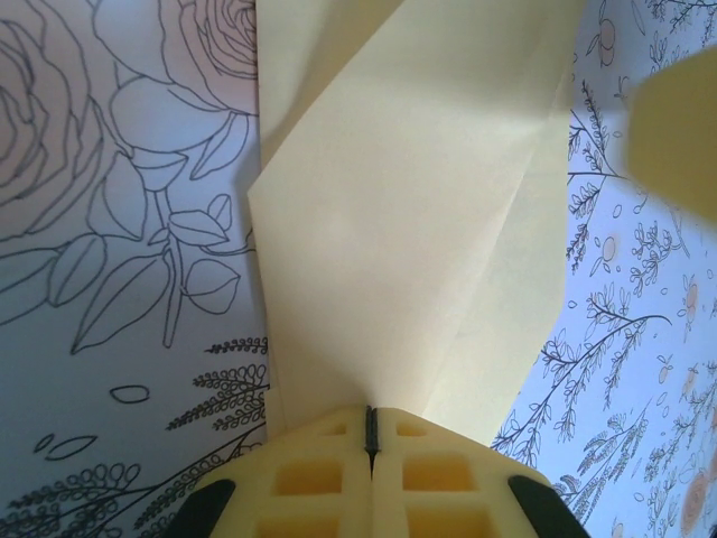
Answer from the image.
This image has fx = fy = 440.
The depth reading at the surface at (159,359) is 6.9 centimeters.
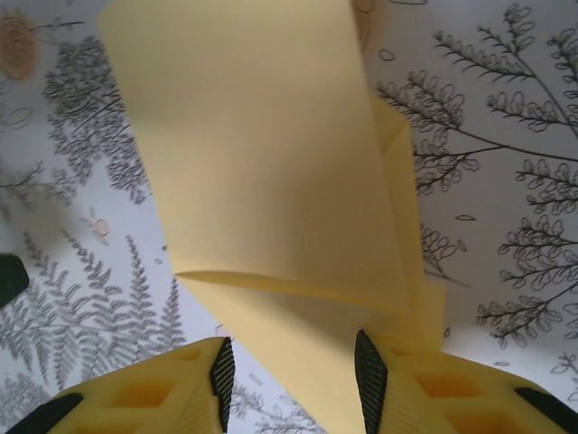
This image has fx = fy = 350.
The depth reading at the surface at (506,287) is 9.8 centimeters.
